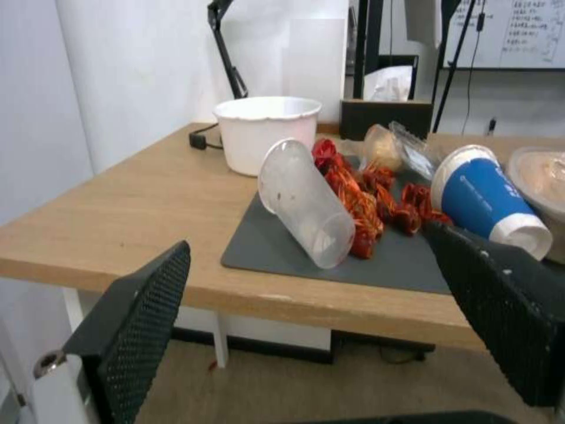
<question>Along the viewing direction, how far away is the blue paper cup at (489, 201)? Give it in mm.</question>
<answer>About 306 mm from the camera.</answer>
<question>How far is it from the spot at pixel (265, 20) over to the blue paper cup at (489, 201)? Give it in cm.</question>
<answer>Around 68.5 cm, point to point.</answer>
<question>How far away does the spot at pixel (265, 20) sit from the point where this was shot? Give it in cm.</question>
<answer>79.1 cm from the camera.</answer>
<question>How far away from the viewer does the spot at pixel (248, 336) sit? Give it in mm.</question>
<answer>It's roughly 1178 mm from the lens.</answer>
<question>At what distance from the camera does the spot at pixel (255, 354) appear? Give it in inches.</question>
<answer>Depth: 46.7 in.</answer>
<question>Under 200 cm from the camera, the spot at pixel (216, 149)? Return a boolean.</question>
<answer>true</answer>
